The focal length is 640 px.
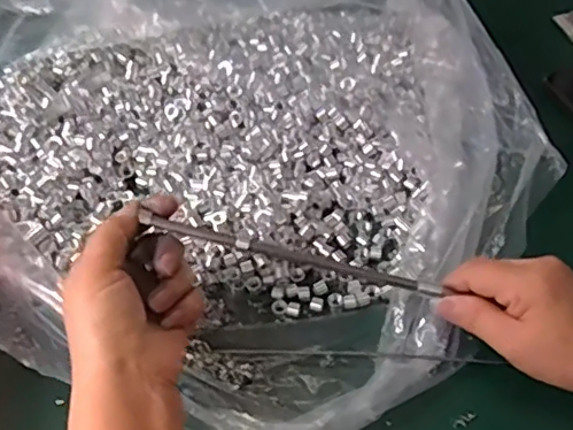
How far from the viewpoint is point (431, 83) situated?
22.30 inches

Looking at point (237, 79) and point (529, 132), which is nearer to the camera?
point (529, 132)

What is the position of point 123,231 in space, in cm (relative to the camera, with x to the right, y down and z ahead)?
(-9.7, 1.1, 38.2)

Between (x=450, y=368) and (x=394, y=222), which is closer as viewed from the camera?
(x=450, y=368)

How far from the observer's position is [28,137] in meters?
0.543

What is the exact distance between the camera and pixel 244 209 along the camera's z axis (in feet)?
1.663

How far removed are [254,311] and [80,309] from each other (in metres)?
0.152

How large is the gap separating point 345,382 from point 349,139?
0.219 m

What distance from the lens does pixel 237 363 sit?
44.3 centimetres

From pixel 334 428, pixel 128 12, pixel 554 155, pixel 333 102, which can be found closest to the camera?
pixel 334 428

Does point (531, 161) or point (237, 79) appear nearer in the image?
point (531, 161)

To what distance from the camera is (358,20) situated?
2.053 ft

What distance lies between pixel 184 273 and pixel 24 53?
1.112 ft

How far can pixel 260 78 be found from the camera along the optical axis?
0.582 metres

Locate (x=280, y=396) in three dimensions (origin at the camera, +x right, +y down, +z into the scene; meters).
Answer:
(-0.004, 0.126, 0.429)

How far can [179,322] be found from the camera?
0.401m

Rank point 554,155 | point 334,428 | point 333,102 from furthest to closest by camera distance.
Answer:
point 333,102, point 554,155, point 334,428

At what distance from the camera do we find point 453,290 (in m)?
0.435

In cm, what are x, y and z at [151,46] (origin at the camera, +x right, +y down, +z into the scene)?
(-12.1, -14.8, 59.3)

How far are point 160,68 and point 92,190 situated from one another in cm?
13.3

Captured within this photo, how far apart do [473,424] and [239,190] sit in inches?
9.92

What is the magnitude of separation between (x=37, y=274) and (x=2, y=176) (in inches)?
3.80

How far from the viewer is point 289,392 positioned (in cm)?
43.1
